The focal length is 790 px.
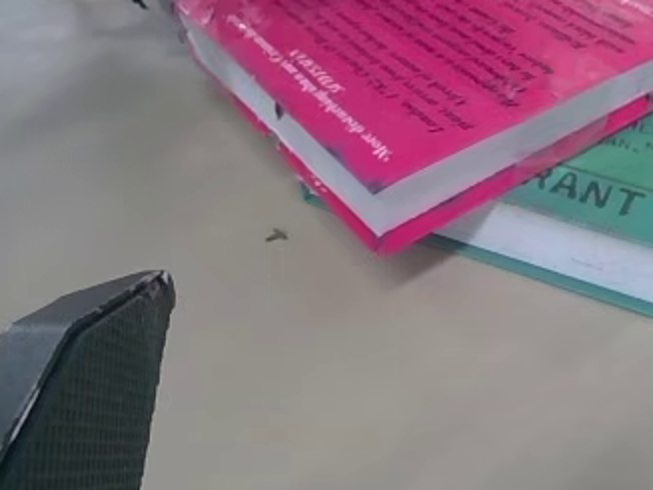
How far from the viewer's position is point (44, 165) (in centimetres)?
35.4

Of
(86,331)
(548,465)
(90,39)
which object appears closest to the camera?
(86,331)

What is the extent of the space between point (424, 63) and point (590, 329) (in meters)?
0.11

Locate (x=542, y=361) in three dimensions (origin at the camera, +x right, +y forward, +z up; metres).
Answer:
(0.071, 0.256, -0.038)

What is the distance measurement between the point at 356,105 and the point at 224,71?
0.247 ft

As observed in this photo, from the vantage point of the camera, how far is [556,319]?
268 mm

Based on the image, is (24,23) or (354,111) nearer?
(354,111)

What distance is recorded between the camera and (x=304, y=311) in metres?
0.28

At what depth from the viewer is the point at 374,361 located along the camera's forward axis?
26.3 cm

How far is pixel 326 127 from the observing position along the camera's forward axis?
262 millimetres

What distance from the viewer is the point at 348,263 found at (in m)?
0.29

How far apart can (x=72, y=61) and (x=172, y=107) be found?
7.6cm

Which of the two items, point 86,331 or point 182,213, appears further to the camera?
point 182,213

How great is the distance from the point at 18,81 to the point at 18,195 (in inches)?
3.64

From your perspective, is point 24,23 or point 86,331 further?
point 24,23

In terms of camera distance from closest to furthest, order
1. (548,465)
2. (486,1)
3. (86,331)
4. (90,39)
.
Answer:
(86,331)
(548,465)
(486,1)
(90,39)

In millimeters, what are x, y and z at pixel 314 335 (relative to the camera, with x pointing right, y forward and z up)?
(-4, 273, -31)

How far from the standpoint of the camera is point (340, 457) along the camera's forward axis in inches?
9.36

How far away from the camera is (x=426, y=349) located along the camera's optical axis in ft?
0.87

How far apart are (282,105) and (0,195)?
14.3cm

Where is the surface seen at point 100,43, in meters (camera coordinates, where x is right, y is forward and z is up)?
(-0.120, 0.425, 0.108)

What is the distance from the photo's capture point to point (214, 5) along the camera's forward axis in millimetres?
326
